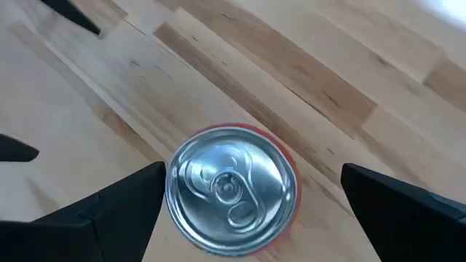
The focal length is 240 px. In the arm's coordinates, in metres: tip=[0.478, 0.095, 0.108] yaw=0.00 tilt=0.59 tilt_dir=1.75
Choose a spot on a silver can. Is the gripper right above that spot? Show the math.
Silver can: at (234, 196)
Where the gripper would land: (259, 171)
Offset right in the picture ≈ -0.011 m
Offset up in the picture ≈ -0.012 m
Picture right, in the arm's axes = (cos(yaw), sin(yaw)) = (cos(0.00), sin(0.00)) = (1.000, 0.000)
Picture up, in the arm's axes = (-sin(yaw), cos(yaw)) = (0.000, 1.000)
Move = offset right × picture right + offset up × picture up = -0.011 × (1.000, 0.000) + (-0.012) × (0.000, 1.000) = (-0.011, -0.012) m
New position = tip + move = (0.478, 0.095) + (-0.011, -0.012) = (0.467, 0.083) m
Length of the move = √((-0.011)² + (-0.012)²) = 0.016 m
Lined up (within 0.02 m)? 0.016 < 0.02, so yes
